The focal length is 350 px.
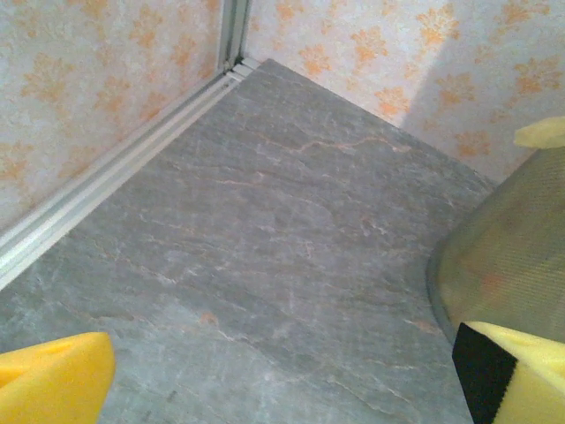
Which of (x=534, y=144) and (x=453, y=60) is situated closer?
(x=534, y=144)

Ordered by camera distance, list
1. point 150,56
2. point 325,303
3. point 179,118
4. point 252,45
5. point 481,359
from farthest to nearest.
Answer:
point 252,45 > point 179,118 > point 150,56 > point 325,303 > point 481,359

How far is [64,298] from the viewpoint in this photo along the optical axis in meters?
0.323

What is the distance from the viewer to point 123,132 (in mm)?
488

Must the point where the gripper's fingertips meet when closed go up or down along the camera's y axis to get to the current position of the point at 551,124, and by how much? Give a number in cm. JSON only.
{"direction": "up", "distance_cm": 10.3}

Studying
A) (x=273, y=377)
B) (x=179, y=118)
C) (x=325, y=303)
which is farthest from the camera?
(x=179, y=118)

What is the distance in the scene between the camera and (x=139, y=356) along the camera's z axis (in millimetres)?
311

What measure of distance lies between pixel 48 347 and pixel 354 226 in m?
0.394

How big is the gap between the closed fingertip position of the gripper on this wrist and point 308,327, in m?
0.282

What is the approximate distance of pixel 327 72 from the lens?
1.889 feet

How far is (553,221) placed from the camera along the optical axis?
278mm

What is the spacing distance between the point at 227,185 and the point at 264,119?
139mm

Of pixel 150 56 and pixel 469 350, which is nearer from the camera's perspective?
pixel 469 350

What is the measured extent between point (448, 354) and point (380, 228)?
0.164 m

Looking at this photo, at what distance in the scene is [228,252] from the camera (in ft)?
1.267

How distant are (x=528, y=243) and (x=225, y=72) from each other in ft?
1.627

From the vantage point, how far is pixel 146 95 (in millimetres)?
492

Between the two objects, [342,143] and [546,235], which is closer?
[546,235]

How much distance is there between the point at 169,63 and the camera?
1.634 feet

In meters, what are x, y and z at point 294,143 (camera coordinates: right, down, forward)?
(0.023, -0.100, 0.503)

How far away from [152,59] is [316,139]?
0.825ft

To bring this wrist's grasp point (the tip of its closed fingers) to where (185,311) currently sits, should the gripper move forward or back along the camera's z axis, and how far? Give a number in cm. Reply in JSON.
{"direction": "forward", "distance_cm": 24.8}

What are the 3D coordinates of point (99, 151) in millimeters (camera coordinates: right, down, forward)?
(-240, -82, 462)

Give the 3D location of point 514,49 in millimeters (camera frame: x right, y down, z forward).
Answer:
(299, -207, 436)

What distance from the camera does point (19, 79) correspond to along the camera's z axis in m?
0.314

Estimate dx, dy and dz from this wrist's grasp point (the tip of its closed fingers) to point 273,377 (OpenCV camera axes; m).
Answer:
(-0.006, 0.121, 0.232)

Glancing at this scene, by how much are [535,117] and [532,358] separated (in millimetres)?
534
